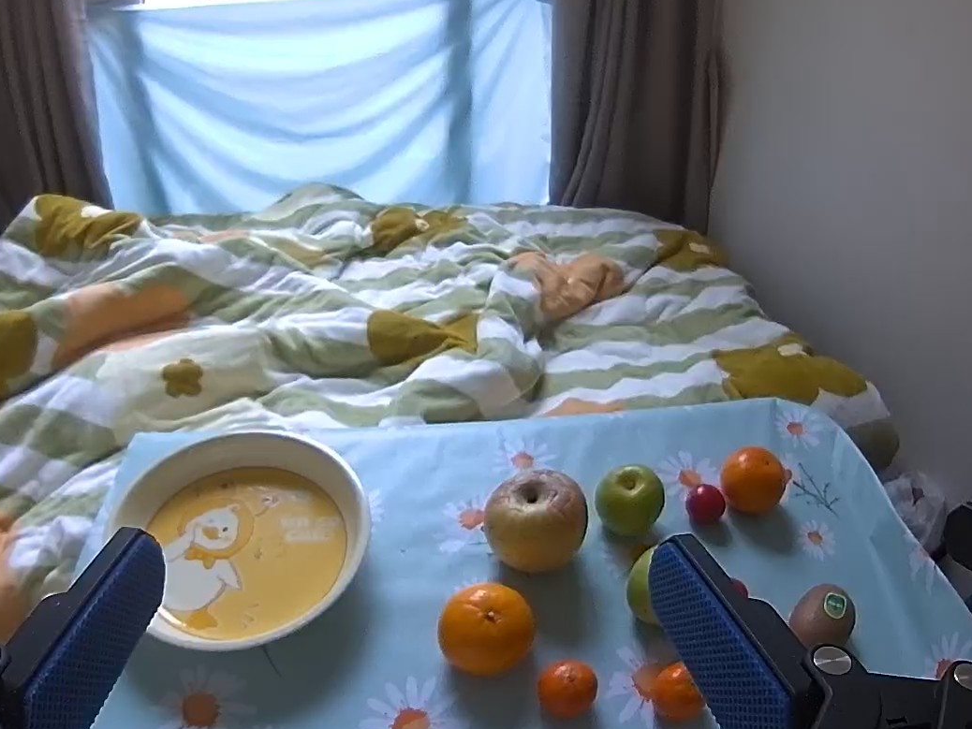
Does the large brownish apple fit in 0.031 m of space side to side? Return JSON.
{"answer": false}
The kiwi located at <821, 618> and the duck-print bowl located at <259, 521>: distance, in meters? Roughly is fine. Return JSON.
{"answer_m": 0.42}
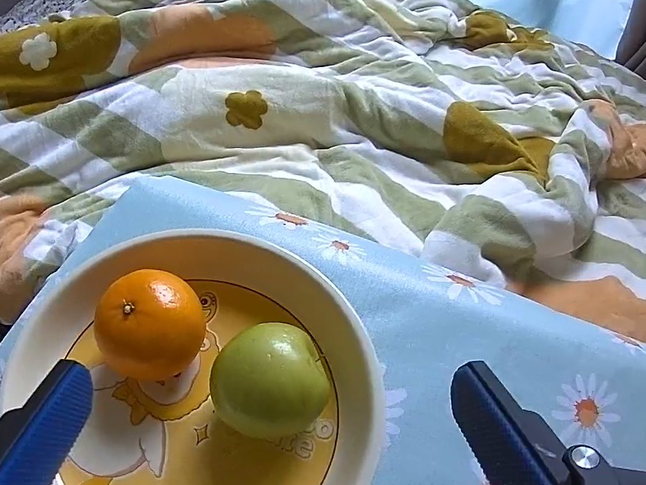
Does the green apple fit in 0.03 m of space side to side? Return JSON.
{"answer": false}
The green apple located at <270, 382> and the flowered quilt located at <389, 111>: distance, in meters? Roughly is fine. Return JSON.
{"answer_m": 0.52}
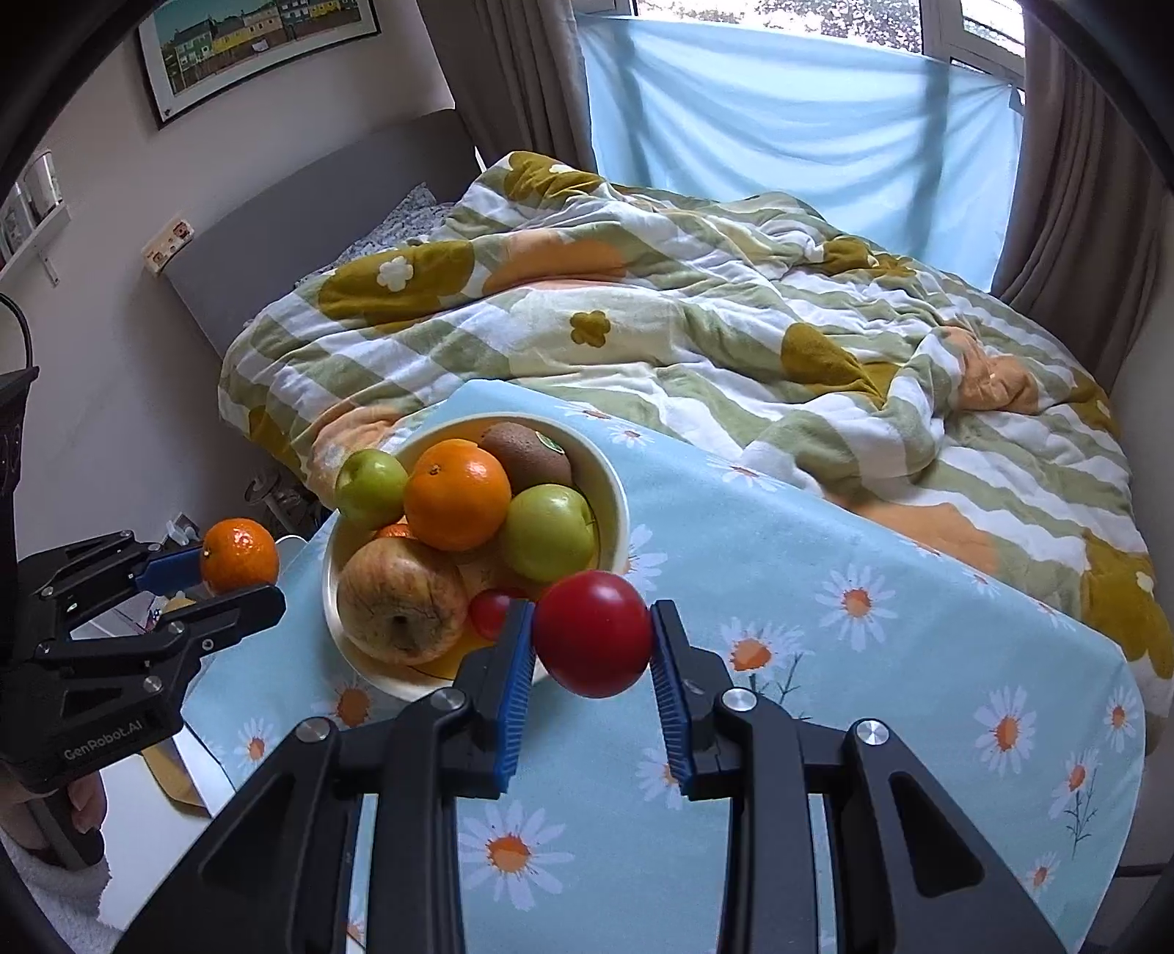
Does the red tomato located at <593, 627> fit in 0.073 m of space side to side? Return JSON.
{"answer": true}
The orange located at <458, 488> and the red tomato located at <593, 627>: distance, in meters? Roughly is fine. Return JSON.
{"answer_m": 0.13}
